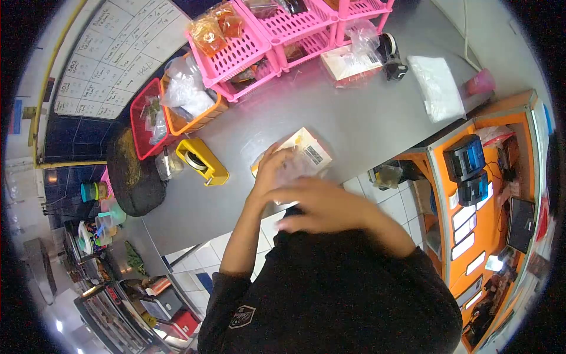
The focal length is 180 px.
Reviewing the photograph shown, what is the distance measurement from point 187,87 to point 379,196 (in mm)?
1442

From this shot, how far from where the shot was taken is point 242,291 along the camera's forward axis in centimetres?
34.9

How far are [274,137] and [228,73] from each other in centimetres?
28.3

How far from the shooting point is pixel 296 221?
0.856 ft

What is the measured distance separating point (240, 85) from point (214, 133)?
198 mm

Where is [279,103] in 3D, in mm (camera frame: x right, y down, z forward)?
(-17, -255, 603)

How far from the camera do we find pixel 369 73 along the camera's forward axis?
45.1 centimetres

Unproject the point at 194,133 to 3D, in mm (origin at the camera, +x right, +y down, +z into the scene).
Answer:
(-349, -163, 633)

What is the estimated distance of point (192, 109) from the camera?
55.4cm

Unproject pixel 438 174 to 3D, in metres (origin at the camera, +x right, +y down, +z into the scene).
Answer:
(0.560, -0.005, 0.483)

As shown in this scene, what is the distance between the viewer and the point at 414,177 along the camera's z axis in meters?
0.873

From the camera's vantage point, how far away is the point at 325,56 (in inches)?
18.09

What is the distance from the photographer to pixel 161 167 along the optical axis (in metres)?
0.614

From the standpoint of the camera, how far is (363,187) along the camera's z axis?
4.270 feet

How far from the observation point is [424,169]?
0.567 metres
